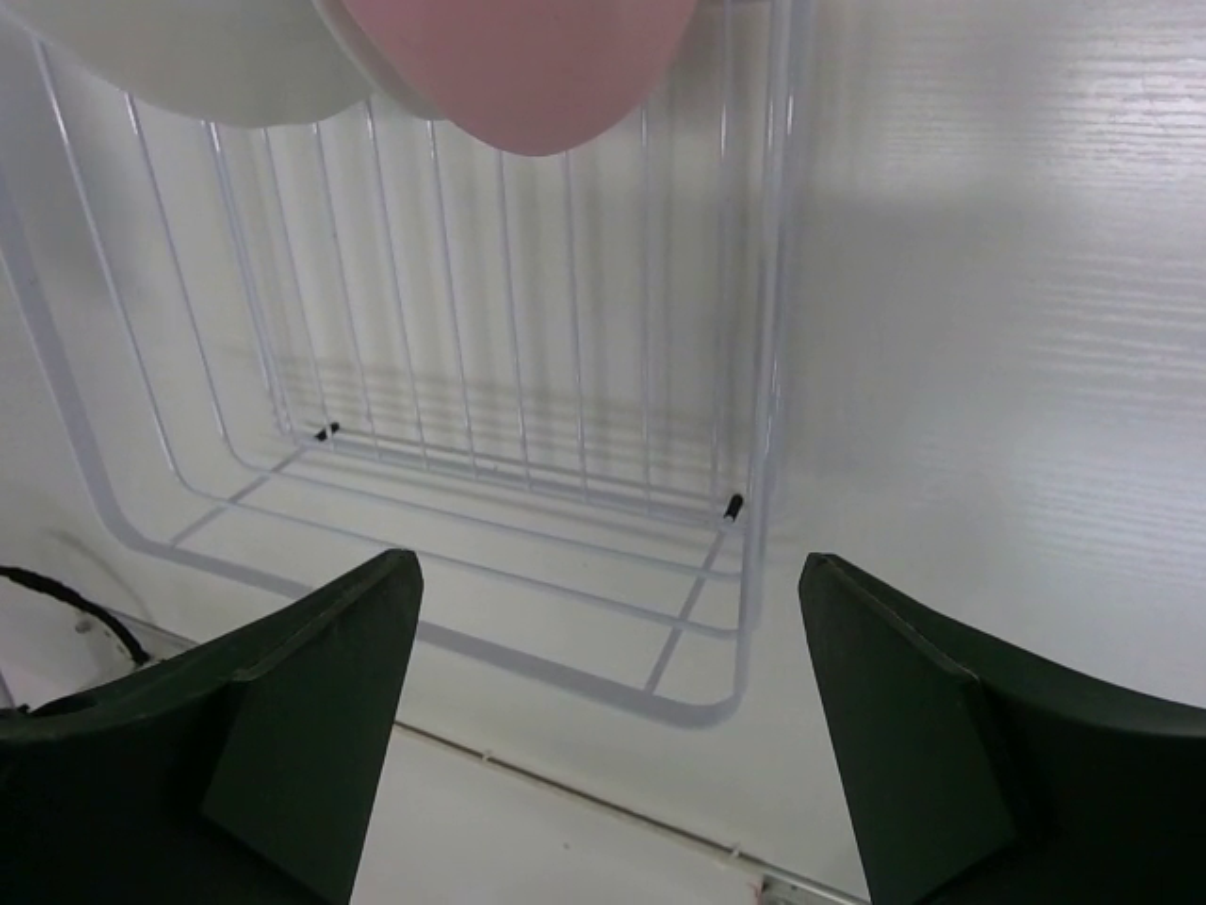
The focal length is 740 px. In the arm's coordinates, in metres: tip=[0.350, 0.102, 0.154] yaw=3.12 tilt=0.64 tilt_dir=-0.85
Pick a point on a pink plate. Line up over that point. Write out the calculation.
Pink plate: pixel (534, 76)
Spot straight below the gripper: (800, 364)
Gap right in the picture ≈ -0.032 m
Gap up in the picture ≈ 0.091 m
Picture right, in the arm's axes = (cos(yaw), sin(yaw)) = (cos(3.12), sin(3.12)) = (-1.000, 0.022)
Picture up, in the arm's axes = (-sin(yaw), cos(yaw)) = (-0.022, -1.000)
Move = gap right × picture right + gap up × picture up = -0.032 × (-1.000, 0.022) + 0.091 × (-0.022, -1.000) = (0.030, -0.092) m
Goal = tip + move = (0.350, 0.102) + (0.030, -0.092) = (0.380, 0.010) m
Distance to move = √(0.030² + (-0.092)²) = 0.097 m
Lined up already (within 0.02 m)? 0.097 ≥ 0.02, so no
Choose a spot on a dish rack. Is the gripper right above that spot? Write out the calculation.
Dish rack: pixel (353, 334)
Spot straight below the gripper: (800, 364)
Gap right in the picture ≈ -0.223 m
Gap up in the picture ≈ -0.009 m (as if seen from straight overhead; perspective puts the point's pixel above the landing spot)
Picture right, in the arm's axes = (cos(yaw), sin(yaw)) = (cos(3.12), sin(3.12)) = (-1.000, 0.022)
Picture up, in the arm's axes = (-sin(yaw), cos(yaw)) = (-0.022, -1.000)
Move = gap right × picture right + gap up × picture up = -0.223 × (-1.000, 0.022) + (-0.009) × (-0.022, -1.000) = (0.223, 0.004) m
Goal = tip + move = (0.350, 0.102) + (0.223, 0.004) = (0.573, 0.106) m
Distance to move = √(0.223² + 0.004²) = 0.223 m
Lined up (within 0.02 m)? 0.223 ≥ 0.02, so no
